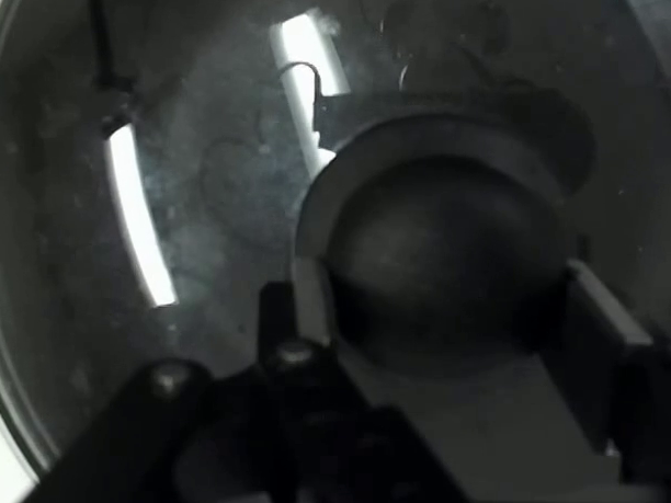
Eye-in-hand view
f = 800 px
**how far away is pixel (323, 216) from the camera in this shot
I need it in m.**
I'd say 0.172 m.

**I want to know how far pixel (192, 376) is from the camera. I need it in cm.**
That's 11.8 cm.

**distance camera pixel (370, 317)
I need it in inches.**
It's roughly 6.4 in from the lens.

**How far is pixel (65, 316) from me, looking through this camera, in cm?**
I'd estimate 23.6 cm.

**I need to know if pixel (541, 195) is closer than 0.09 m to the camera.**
nope

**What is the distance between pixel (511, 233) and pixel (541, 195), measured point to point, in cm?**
About 1.6 cm, straight-line.

